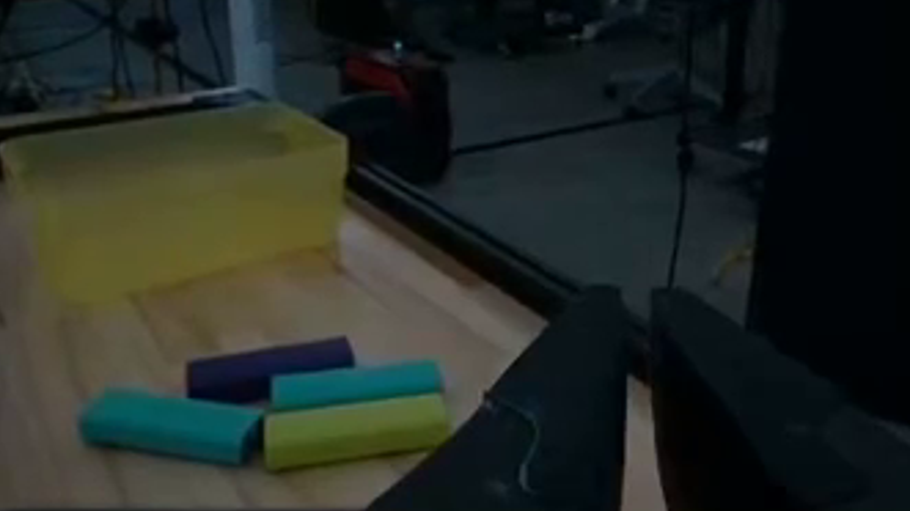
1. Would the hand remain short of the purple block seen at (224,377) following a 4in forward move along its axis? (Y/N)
Y
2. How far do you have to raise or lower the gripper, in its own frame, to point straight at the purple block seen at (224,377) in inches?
6.8 down
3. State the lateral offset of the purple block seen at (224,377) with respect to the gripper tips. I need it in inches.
6.3 to the left
